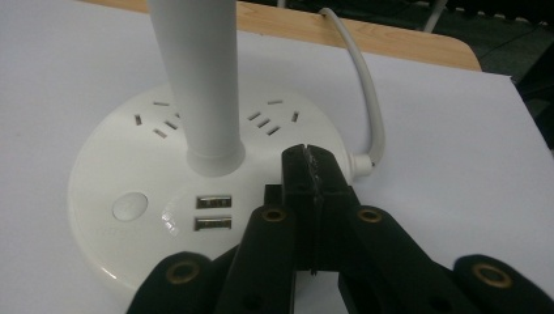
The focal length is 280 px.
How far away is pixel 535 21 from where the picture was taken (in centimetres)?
169.7

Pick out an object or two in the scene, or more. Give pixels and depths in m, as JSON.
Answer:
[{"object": "button", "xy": [127, 207], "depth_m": 0.103}]

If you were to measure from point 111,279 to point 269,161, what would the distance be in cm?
6.7

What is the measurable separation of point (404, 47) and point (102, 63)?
0.27 meters

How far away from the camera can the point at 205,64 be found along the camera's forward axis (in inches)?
3.06

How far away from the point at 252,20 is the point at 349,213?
0.28 meters

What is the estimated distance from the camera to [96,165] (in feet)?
0.37

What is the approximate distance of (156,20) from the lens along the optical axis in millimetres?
67

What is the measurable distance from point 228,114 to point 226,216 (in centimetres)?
3.6

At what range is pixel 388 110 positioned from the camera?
189 millimetres

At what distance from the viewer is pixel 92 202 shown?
0.10 m

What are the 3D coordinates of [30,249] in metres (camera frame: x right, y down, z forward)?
(-0.104, 0.039, 0.119)

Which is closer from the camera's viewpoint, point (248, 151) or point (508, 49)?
point (248, 151)

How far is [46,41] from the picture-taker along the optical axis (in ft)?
0.70

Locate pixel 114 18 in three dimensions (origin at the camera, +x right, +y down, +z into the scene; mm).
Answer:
(-139, -119, 242)

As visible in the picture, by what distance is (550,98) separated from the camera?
1.03 m

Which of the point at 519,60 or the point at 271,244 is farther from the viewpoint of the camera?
the point at 519,60
